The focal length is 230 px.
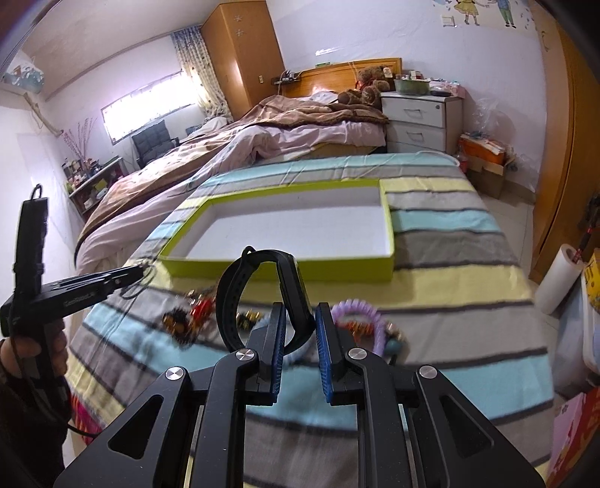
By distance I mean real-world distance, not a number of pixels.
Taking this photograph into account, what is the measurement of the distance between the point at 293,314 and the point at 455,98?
1.48 m

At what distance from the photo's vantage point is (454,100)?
862 mm

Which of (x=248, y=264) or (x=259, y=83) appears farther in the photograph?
(x=259, y=83)

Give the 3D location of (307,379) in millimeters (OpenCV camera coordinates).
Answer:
(7, 94, 153)

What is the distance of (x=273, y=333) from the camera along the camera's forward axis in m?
0.09

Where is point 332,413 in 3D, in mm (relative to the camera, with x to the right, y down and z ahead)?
(23, 110, 129)

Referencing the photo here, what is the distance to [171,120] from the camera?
2.24m

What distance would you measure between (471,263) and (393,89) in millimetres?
1473

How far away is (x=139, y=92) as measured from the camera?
1802 millimetres

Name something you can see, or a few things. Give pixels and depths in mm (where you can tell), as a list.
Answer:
- lilac coil tie [360,319]
- black wristband watch [258,296]: 226 mm

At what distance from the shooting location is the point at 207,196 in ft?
1.53

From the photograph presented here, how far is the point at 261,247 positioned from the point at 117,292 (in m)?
0.25

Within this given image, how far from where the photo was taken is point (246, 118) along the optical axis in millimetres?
2014

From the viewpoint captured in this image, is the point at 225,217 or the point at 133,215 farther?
the point at 133,215

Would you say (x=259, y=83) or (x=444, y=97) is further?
(x=259, y=83)

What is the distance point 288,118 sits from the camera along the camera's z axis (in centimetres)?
108.3

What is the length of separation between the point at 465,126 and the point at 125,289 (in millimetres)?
1758

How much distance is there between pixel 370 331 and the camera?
0.16 m
